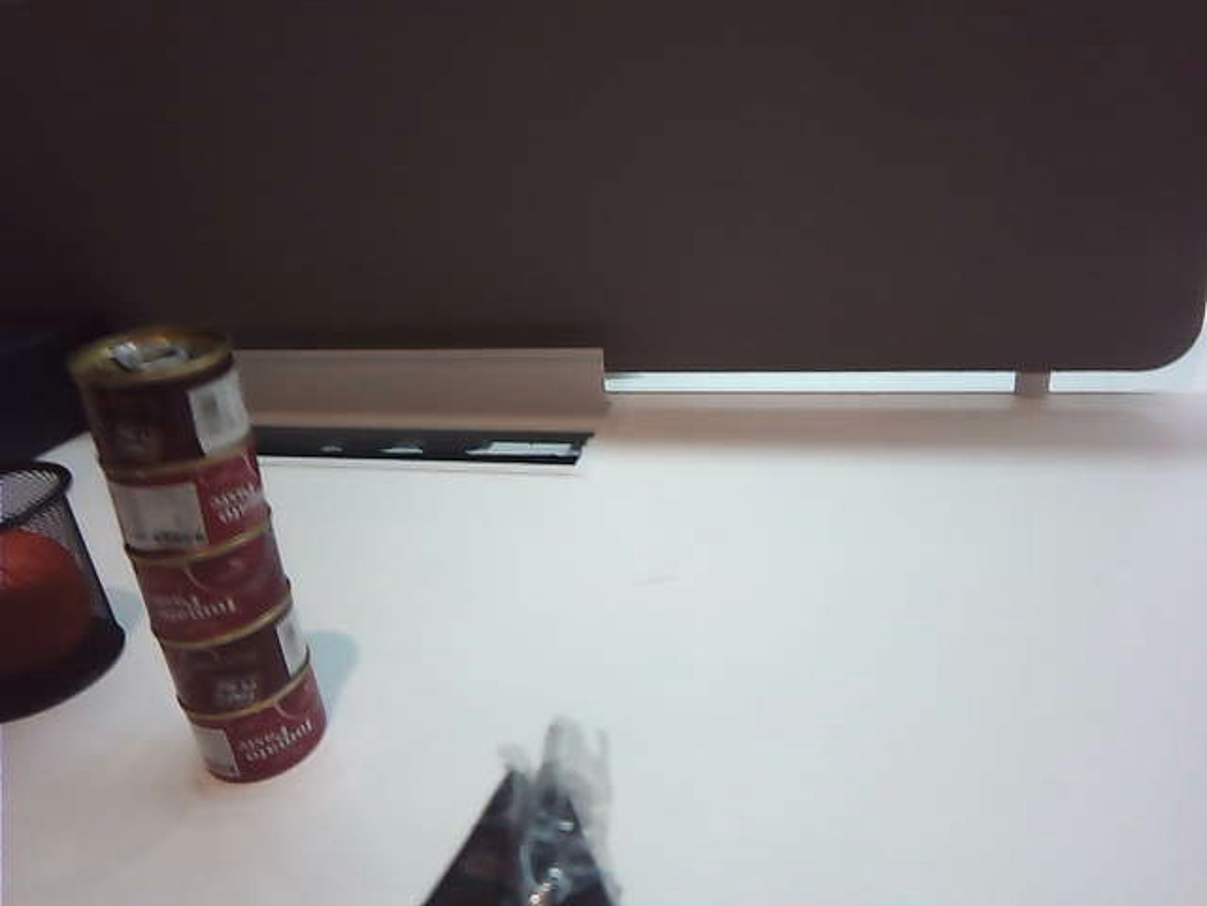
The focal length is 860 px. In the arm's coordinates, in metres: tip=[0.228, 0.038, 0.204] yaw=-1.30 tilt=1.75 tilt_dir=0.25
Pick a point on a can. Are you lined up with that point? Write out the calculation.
Can: pixel (161, 395)
Where the gripper would land if lowered straight down: below the picture
Offset right in the picture ≈ -0.153 m
Offset up in the picture ≈ 0.205 m
Picture right, in the arm's axes = (cos(yaw), sin(yaw)) = (cos(-1.30), sin(-1.30)) = (0.267, -0.964)
Picture up, in the arm's axes = (-sin(yaw), cos(yaw)) = (0.964, 0.267)
Move = offset right × picture right + offset up × picture up = -0.153 × (0.267, -0.964) + 0.205 × (0.964, 0.267) = (0.157, 0.202) m
Goal = tip + move = (0.228, 0.038) + (0.157, 0.202) = (0.385, 0.240) m
Distance to move = √(0.157² + 0.202²) = 0.256 m
Lined up (within 0.02 m)? 0.256 ≥ 0.02, so no
